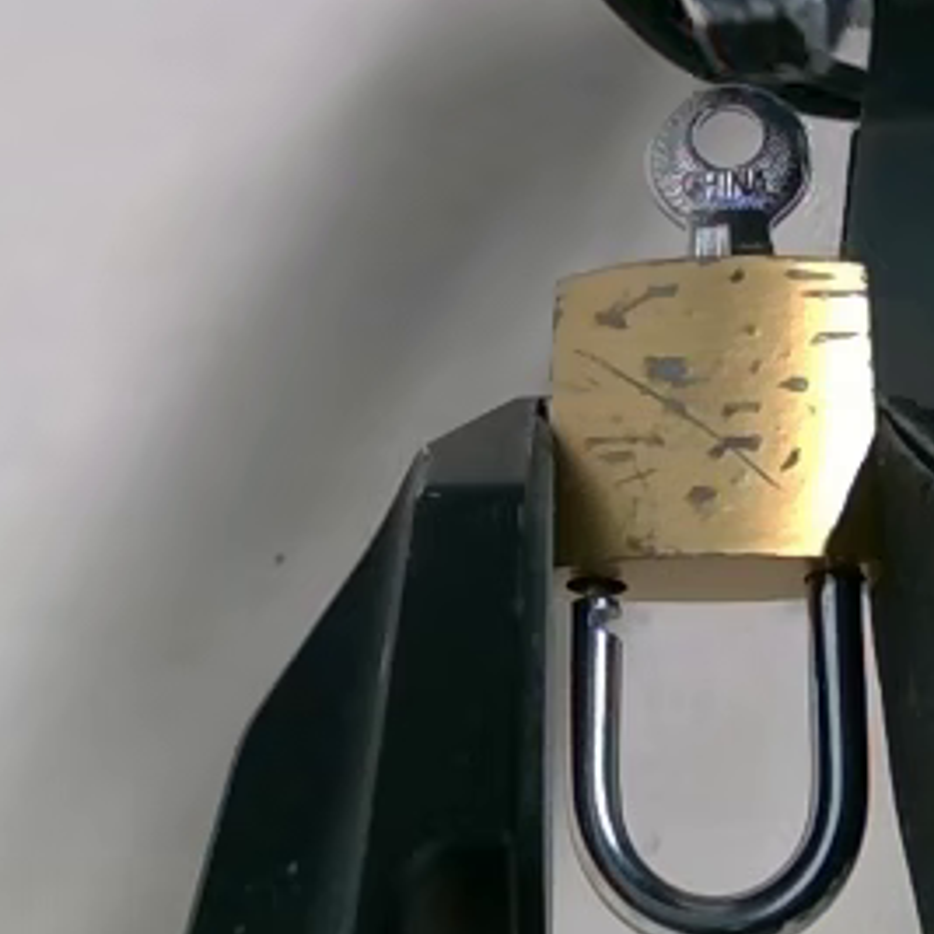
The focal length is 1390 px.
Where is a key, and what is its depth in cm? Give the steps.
Position in the image: (722, 169)
Endpoints: (648, 173), (809, 173)
Span in the image = 809 - 648 = 161 px
Physical span ≈ 1.2 cm
Depth = focal length * physical span / span in the image = 1390 * 1.2 / 161 = 10.4 cm
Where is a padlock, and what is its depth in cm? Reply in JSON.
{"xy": [715, 407], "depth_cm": 9.3}
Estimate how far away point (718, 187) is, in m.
0.10
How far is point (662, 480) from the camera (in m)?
0.09
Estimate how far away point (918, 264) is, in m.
0.12
